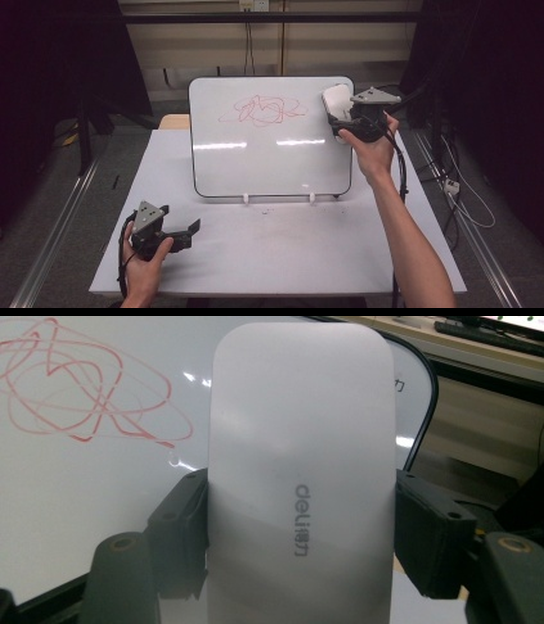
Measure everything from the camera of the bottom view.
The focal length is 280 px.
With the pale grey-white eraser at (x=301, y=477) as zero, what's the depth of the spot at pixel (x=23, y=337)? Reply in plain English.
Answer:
by 10.4 cm
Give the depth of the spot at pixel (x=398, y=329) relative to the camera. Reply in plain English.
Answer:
Estimated at 116.3 cm.
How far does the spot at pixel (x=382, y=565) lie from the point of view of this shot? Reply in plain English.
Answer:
Close to 8.6 cm.
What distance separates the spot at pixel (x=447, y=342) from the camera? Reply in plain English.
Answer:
Approximately 111.0 cm.
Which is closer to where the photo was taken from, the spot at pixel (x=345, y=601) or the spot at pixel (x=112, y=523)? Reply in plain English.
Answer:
That would be the spot at pixel (x=345, y=601).
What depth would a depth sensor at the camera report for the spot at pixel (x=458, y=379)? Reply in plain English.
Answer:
84.7 cm or so.
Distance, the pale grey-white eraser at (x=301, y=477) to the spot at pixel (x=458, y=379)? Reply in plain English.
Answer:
approx 98.7 cm
